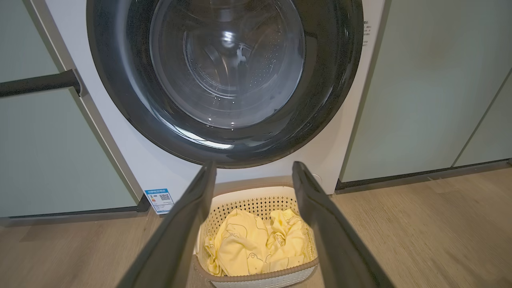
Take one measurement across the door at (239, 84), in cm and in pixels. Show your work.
True size: about 46.4 cm
Edges: (103, 84), (351, 84)
Size in pixels = 351 - 103 = 248 px
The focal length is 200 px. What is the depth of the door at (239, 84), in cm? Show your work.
Distance = focal length * true size / size in pixels = 200 * 46.4 / 248 = 37.4 cm
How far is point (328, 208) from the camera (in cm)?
6.8
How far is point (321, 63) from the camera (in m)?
0.369
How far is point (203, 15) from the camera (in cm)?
34.6
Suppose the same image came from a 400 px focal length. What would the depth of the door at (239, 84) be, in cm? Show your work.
Distance = focal length * true size / size in pixels = 400 * 46.4 / 248 = 74.8 cm
